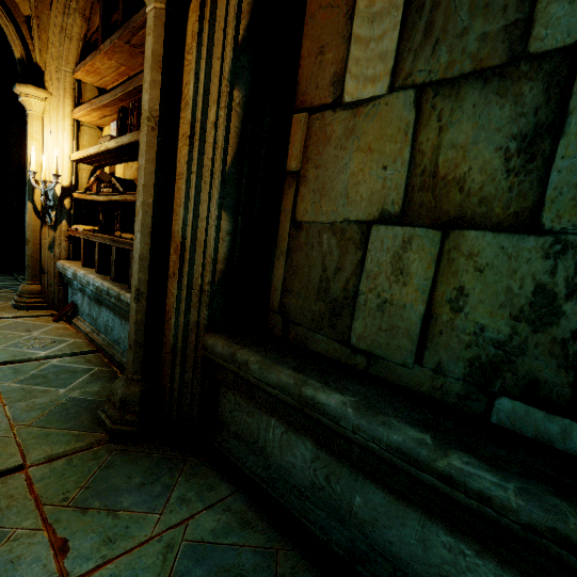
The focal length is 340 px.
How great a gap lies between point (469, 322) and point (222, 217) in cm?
164

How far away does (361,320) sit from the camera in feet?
6.91

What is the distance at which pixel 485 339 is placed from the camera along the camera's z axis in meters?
1.64

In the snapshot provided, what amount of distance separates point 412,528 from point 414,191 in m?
1.66

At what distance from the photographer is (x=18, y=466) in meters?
2.00

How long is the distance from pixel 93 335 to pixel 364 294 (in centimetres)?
380

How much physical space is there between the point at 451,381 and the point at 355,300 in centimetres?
69

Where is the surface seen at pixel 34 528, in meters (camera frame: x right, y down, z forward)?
(-1.27, 1.20, 1.65)

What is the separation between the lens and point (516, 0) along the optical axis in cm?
156

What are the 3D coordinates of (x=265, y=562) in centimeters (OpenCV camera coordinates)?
(-12, 135, 165)

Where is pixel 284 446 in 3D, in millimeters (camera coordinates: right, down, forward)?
(-28, 982, 2101)

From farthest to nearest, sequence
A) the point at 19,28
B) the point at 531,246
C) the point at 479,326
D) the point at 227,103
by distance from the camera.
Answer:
the point at 19,28 > the point at 227,103 > the point at 479,326 > the point at 531,246

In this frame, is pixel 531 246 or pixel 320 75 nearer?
pixel 531 246

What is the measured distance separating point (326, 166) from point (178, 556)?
2.34m

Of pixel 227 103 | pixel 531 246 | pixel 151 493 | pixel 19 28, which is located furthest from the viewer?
pixel 19 28

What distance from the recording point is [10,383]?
3.00 m

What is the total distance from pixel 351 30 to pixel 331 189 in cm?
95

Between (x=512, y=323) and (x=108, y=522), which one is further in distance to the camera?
(x=108, y=522)

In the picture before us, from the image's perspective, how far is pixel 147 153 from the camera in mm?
2298

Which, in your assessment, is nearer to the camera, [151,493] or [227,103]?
[151,493]

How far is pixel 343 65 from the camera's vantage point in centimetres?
218

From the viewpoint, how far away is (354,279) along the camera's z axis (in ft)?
7.01

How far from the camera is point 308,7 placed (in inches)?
93.3
